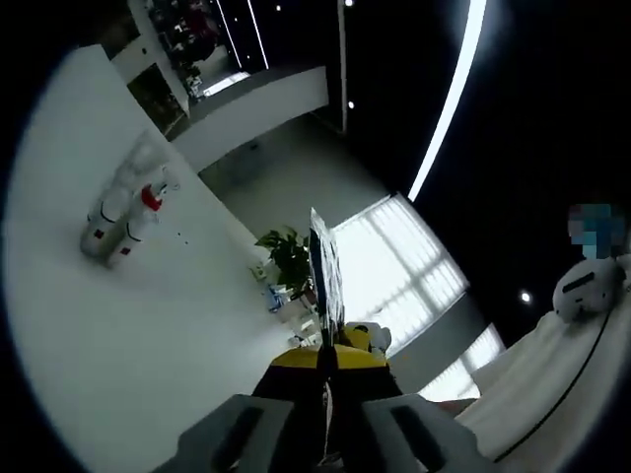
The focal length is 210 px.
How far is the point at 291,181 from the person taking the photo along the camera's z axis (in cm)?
289.2

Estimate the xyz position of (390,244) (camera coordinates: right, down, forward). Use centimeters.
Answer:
(85.0, -6.6, 260.4)

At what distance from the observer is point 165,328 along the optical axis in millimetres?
249

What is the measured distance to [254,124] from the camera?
2.253 m

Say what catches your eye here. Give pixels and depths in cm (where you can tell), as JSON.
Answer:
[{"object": "potted plant", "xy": [289, 258], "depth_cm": 104.7}, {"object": "white table", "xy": [148, 335]}]

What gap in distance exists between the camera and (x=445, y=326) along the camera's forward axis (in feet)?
7.238

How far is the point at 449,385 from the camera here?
6.278ft

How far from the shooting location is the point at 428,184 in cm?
245.7

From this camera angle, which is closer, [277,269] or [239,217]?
[277,269]

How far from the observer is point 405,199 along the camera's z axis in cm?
282.3

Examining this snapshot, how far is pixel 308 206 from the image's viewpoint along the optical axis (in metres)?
2.763

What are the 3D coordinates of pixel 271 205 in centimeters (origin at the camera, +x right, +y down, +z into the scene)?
(-74.0, -61.7, 278.0)

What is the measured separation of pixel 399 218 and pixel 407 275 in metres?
0.801

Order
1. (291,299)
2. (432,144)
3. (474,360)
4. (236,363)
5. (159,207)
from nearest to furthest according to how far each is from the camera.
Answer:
(159,207)
(236,363)
(291,299)
(432,144)
(474,360)

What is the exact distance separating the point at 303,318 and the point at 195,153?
2373 millimetres

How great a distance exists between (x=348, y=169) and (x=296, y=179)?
79.1cm

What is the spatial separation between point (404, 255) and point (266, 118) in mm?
2557

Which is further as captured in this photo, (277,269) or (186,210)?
(277,269)
